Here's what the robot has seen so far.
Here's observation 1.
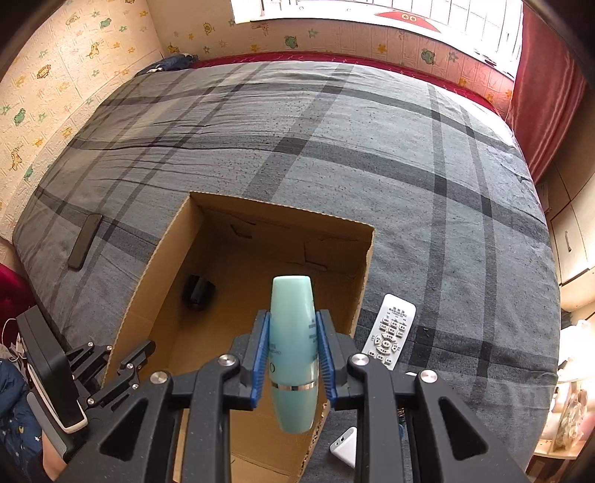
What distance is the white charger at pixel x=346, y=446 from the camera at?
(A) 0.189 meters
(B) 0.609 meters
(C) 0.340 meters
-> (A)
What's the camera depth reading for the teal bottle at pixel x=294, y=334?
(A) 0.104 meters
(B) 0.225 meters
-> (A)
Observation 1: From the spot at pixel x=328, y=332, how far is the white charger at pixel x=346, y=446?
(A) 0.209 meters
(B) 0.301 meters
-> (A)
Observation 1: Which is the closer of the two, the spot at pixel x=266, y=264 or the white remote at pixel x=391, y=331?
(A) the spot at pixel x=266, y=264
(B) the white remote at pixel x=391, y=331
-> (B)
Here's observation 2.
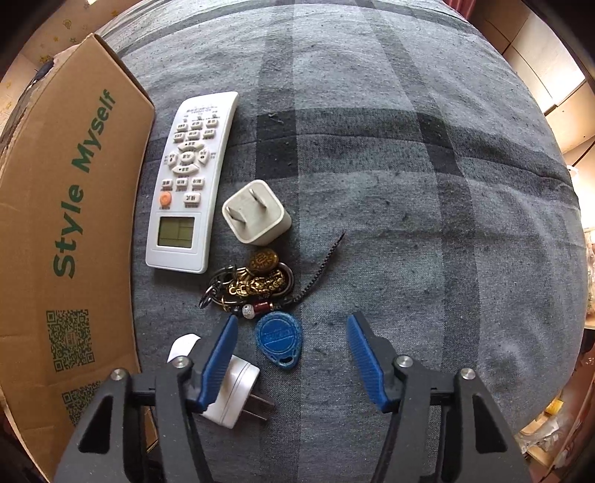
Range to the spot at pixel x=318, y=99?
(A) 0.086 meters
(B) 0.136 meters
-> (B)
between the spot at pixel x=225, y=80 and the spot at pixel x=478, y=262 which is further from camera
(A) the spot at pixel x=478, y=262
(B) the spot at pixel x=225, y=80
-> (B)
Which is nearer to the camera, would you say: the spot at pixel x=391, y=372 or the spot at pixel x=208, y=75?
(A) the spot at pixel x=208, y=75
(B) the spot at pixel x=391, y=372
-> (B)
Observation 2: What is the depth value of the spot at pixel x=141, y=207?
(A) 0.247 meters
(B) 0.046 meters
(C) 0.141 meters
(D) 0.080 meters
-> (C)
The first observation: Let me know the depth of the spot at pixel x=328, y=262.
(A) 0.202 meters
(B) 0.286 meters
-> (B)
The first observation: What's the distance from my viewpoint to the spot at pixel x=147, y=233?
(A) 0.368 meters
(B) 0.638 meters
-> (A)
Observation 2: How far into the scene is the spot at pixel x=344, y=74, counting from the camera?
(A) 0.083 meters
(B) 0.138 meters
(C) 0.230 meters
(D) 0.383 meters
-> (B)
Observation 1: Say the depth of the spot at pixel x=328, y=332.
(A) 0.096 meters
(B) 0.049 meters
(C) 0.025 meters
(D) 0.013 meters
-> (A)
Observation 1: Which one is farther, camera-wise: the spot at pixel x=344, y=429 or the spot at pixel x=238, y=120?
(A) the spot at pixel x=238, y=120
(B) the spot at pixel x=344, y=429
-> (A)
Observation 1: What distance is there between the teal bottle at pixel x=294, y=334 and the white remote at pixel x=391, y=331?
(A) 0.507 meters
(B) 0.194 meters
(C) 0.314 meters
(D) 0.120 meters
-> (B)
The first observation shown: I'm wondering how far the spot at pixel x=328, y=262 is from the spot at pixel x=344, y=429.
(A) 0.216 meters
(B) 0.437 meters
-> (A)
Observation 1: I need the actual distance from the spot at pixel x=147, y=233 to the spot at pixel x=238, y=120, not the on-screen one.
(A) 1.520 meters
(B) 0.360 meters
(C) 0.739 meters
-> (B)
